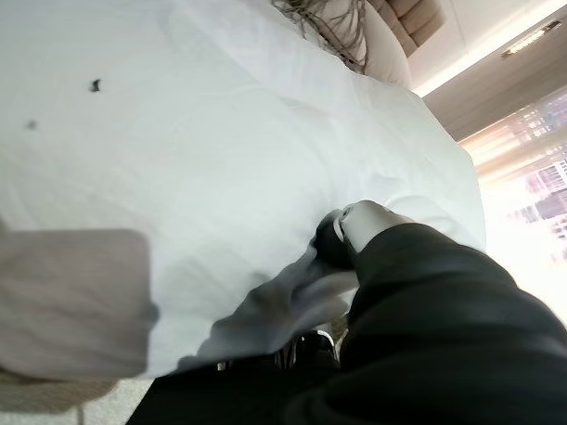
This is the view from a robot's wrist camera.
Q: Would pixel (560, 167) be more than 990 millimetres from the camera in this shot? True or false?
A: True
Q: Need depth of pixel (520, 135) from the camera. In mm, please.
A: 1891 millimetres
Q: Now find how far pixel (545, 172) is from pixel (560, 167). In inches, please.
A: 3.1 inches
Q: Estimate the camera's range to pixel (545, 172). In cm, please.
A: 177.8 centimetres
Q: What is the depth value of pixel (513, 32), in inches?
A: 64.7 inches
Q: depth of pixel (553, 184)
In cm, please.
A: 174.2 centimetres
